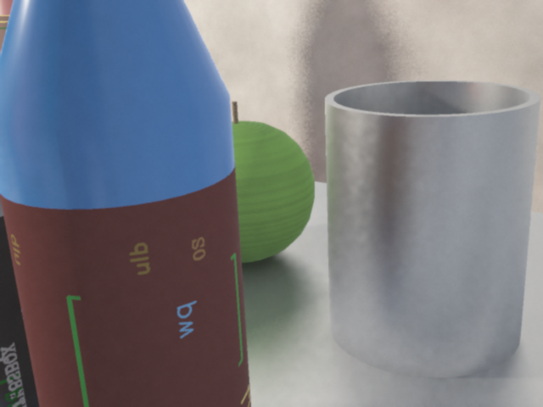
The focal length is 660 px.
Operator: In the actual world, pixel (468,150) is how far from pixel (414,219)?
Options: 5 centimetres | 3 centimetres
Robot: 3 centimetres
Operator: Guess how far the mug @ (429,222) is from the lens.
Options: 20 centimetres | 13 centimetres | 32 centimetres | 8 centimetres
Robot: 20 centimetres
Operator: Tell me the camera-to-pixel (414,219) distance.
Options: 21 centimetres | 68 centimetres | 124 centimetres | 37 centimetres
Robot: 21 centimetres
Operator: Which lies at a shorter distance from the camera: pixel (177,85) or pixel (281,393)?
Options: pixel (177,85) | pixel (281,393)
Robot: pixel (177,85)
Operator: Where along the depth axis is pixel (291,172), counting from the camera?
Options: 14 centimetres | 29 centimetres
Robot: 29 centimetres
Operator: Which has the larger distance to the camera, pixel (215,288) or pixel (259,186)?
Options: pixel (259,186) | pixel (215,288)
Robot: pixel (259,186)
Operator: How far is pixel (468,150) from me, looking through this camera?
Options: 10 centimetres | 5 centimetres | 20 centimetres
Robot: 20 centimetres
